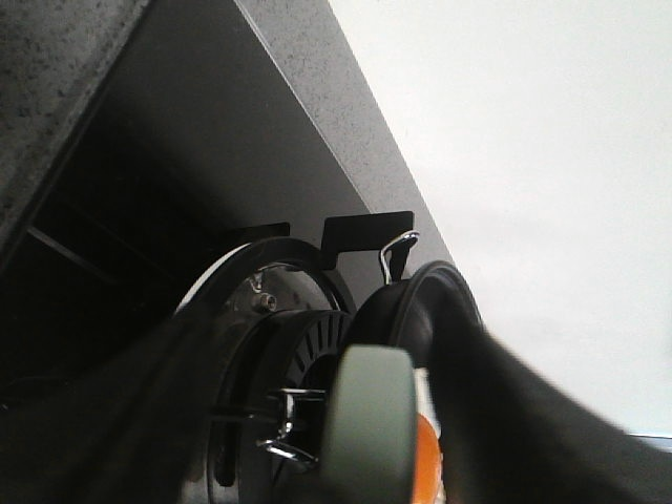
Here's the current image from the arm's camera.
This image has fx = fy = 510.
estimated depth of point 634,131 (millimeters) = 397
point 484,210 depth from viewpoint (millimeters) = 525
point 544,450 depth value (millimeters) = 74
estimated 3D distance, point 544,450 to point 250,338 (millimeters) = 154
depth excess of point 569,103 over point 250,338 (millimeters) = 174
